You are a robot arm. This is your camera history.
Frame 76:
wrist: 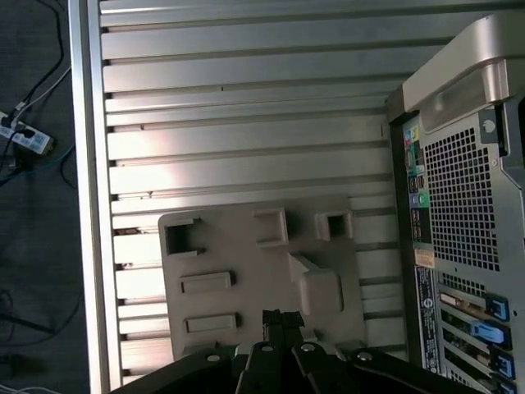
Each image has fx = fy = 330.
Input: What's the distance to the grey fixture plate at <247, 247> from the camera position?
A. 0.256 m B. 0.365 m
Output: B. 0.365 m
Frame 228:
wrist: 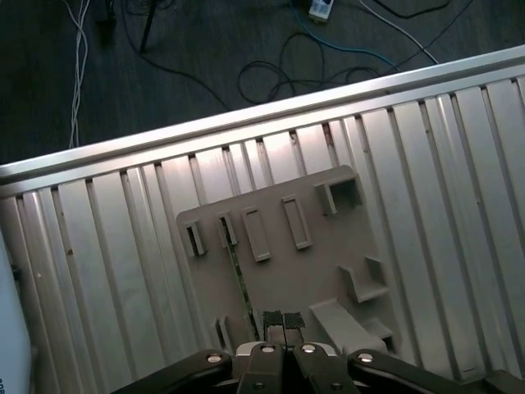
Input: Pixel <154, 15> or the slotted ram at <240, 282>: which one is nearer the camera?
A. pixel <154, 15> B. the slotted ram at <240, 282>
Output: B. the slotted ram at <240, 282>
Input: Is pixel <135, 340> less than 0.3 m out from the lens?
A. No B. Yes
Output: A. No
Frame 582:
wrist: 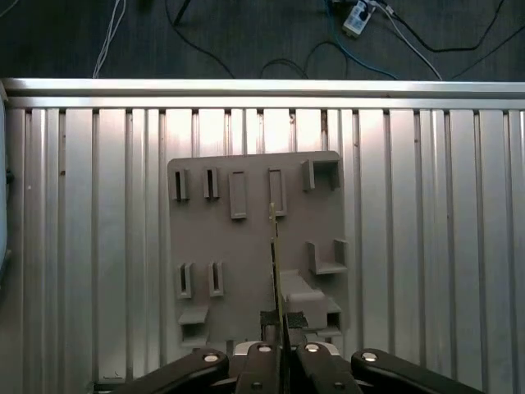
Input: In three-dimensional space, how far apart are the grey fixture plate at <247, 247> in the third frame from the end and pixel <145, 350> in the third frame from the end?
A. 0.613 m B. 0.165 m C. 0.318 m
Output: B. 0.165 m
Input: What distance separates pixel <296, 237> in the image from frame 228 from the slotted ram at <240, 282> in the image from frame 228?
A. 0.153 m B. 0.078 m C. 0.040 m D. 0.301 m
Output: B. 0.078 m
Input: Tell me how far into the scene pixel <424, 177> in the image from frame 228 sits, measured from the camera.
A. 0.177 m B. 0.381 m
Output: B. 0.381 m
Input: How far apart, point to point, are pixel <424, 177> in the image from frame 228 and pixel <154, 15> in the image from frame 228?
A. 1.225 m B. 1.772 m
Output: A. 1.225 m
